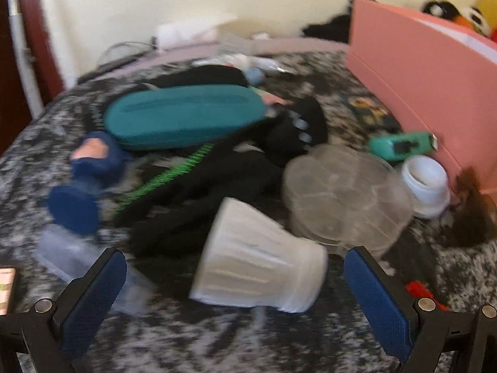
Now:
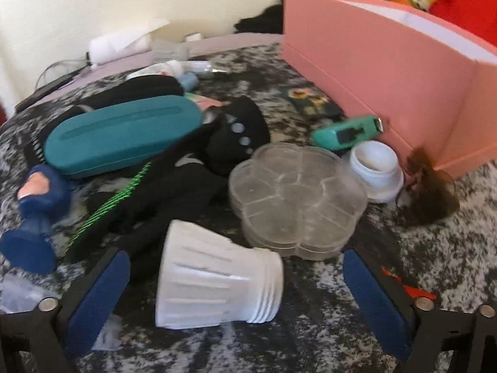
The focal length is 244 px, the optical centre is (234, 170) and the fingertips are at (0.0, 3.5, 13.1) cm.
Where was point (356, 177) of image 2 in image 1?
[405, 189]
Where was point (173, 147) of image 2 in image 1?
[234, 133]
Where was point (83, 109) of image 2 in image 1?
[149, 87]
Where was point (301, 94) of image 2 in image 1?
[362, 103]
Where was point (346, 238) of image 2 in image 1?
[387, 245]
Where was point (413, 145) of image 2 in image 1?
[462, 166]
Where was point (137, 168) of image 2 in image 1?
[195, 149]
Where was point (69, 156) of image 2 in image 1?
[130, 127]
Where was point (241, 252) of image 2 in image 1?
[288, 239]
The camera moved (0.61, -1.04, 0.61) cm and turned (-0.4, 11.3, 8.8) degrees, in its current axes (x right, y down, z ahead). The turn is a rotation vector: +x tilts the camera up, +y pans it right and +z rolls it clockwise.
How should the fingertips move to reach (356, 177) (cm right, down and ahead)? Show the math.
Match in image 1: (405, 189)
Lens distortion: too large to triangulate
Estimated depth: about 17.2 cm
Right of the camera: about 9.4 cm
Down from the camera: about 0.5 cm
Offset = (right, down, depth) - fingertips = (9.4, 0.5, 17.2) - (0.0, 3.5, 13.1) = (9.4, -3.0, 4.1) cm
Is that point where the fingertips would close? no
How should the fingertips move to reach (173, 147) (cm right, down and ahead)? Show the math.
Match in image 1: (234, 133)
Lens distortion: small
Corrected for the turn = (234, 133) rotated by (0.4, -11.3, -8.8) degrees = (179, 135)
Parallax in y = 135 - 147 = -12 px
Pixels from centre = 135 - 170 = -35 px
Depth = (focal length * move down - pixels from centre * move ahead) / parallax = (244 * (-1.04) - (-35) * 0.61) / (-12) = (-253.76 - (-21.35)) / (-12) = -232.41 / (-12) = 19.4 cm
Right of the camera = (x - centre x) * depth / focal length = (173 - 234) * 19.4 / 244 = -4.8 cm
Down from the camera = (y - centre y) * depth / focal length = (147 - 170) * 19.4 / 244 = -1.8 cm
Offset = (right, down, depth) - fingertips = (-4.8, -1.8, 19.4) - (0.0, 3.5, 13.1) = (-4.8, -5.3, 6.3) cm
Is that point where the fingertips would close? no
